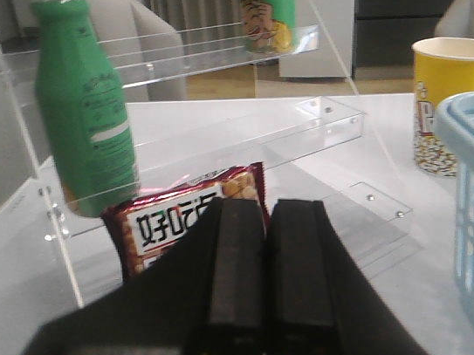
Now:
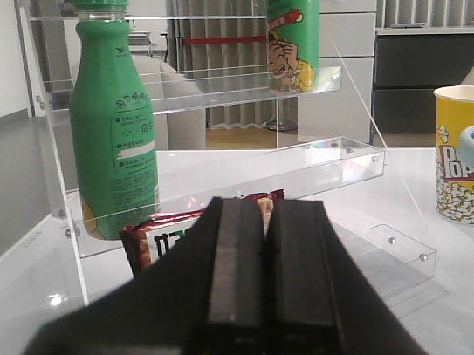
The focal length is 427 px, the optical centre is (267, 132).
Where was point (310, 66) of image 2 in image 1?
[286, 26]
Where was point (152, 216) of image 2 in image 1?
[132, 197]
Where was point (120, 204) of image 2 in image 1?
[99, 185]
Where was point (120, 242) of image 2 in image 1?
[102, 220]
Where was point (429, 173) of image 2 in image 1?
[407, 121]
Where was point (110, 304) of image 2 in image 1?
on the gripper
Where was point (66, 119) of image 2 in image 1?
[32, 99]
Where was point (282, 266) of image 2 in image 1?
on the gripper
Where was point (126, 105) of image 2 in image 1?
[94, 89]
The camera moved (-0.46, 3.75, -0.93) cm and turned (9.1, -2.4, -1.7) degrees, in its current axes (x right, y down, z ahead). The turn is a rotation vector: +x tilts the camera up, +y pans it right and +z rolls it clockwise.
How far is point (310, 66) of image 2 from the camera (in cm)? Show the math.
Match in image 1: (286, 26)
Lens distortion: small
Without the rotation = (286, 26) rotated by (-9.1, 2.4, 1.7) degrees = (305, 96)
Parallax in y = 96 − 66 = 30 px
Pixels from centre = 96 − 132 = -36 px
Depth = (focal length × move down − pixels from centre × move ahead) ÷ parallax = (427 × 3.75 − (-36) × (-0.93)) ÷ 30 = (1601.25 − 33.48) ÷ 30 = 1567.77 ÷ 30 = 52.3 cm
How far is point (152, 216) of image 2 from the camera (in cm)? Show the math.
Match in image 1: (132, 197)
Lens distortion: small
Without the rotation = (132, 197) rotated by (-9.1, 2.4, 1.7) degrees = (144, 263)
Parallax in y = 263 − 216 = 47 px
Pixels from centre = 263 − 132 = 131 px
Depth = (focal length × move down − pixels from centre × move ahead) ÷ parallax = (427 × 3.75 − 131 × (-0.93)) ÷ 47 = (1601.25 − (-121.83)) ÷ 47 = 1723.08 ÷ 47 = 36.7 cm
